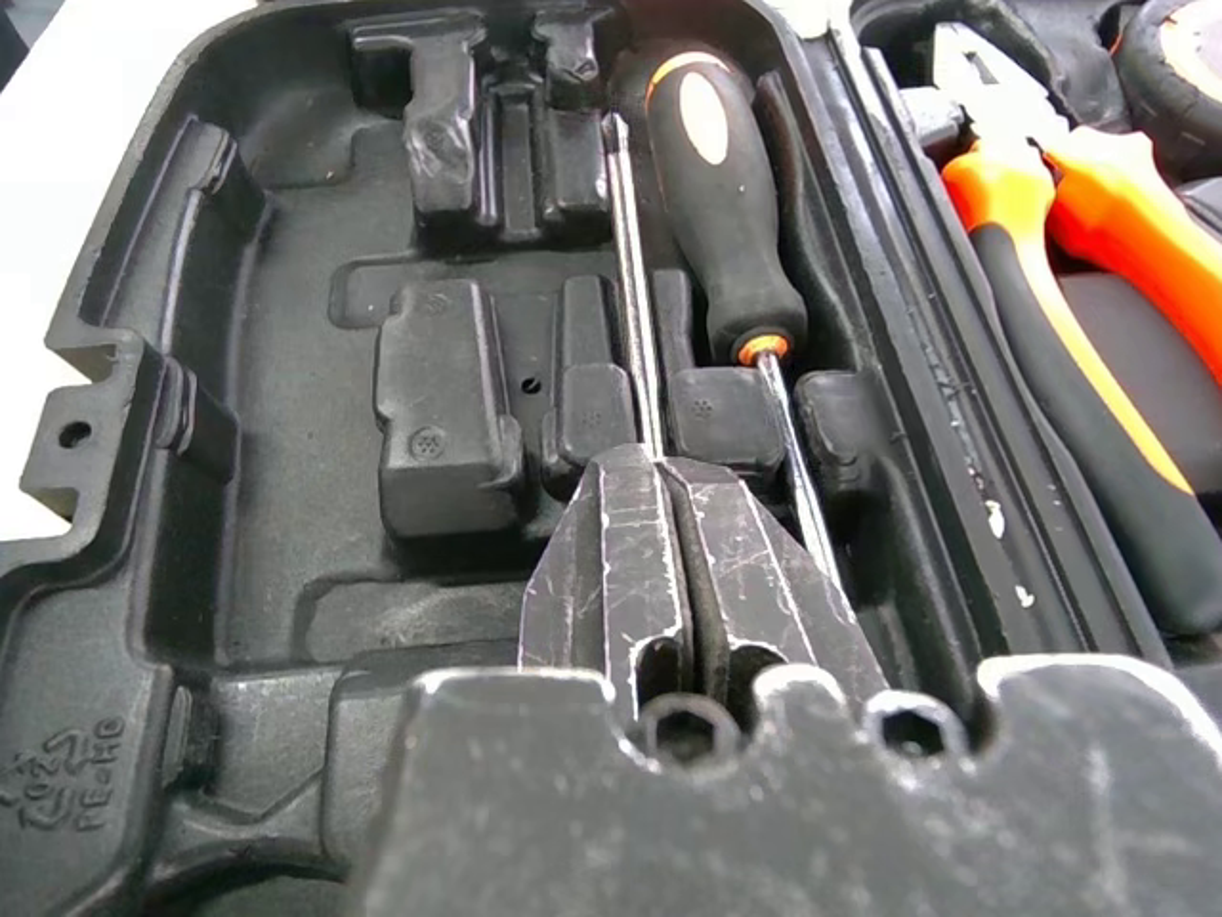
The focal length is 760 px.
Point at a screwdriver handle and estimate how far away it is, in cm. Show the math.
Pixel: (711, 157)
Opposite edges: (670, 220), (774, 194)
Apparent size = √((774 - 670)² + (220 - 194)²) = 107 px
Physical size ≈ 2.1 cm
Distance = focal length · physical size / apparent size = 760 · 2.1 / 107 = 14.9 cm
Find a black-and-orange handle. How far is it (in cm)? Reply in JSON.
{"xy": [999, 182], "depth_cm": 14.4}
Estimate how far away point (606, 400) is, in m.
0.122
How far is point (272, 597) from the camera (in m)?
0.122
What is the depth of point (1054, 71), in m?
0.169
